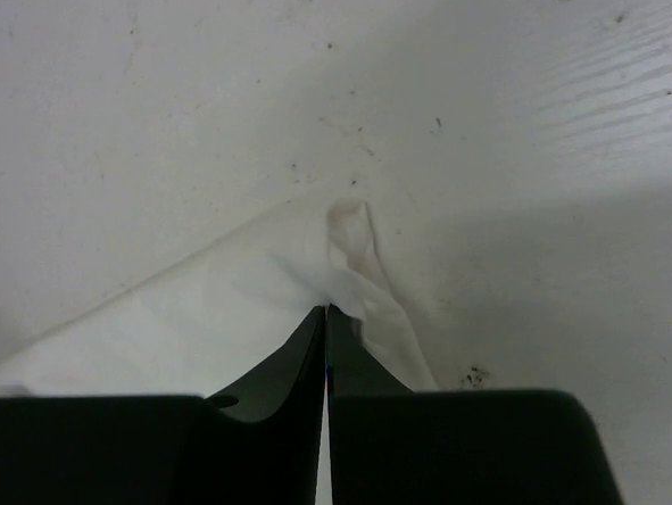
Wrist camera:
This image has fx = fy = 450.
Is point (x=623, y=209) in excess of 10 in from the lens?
Nope
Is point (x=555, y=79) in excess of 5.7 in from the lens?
Nope
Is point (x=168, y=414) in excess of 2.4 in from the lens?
Nope
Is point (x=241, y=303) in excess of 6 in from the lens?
Yep
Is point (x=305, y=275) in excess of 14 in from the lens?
Nope
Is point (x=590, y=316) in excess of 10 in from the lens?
Nope
